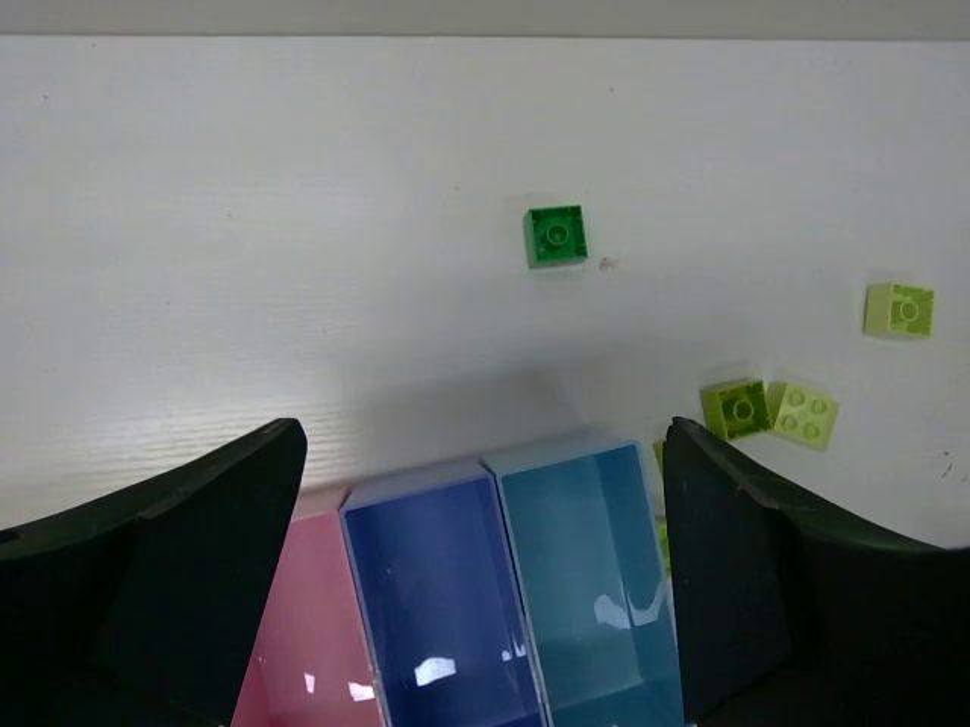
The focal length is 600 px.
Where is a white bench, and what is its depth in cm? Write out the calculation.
Location: (226, 227)
Edges: (483, 448), (486, 39)
Apparent size = sqrt((486 - 483)^2 + (448 - 39)^2) = 409 px
True size: about 25.4 cm
Depth = focal length * true size / apparent size = 600 * 25.4 / 409 = 37.3 cm
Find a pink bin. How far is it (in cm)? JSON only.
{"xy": [303, 636], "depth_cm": 33.8}
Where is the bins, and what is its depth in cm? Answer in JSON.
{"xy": [493, 473], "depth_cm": 30.4}
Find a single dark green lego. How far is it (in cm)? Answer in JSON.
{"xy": [555, 235], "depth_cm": 36.3}
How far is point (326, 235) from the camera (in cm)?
35.2
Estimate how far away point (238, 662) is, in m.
0.11
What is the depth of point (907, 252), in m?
0.40
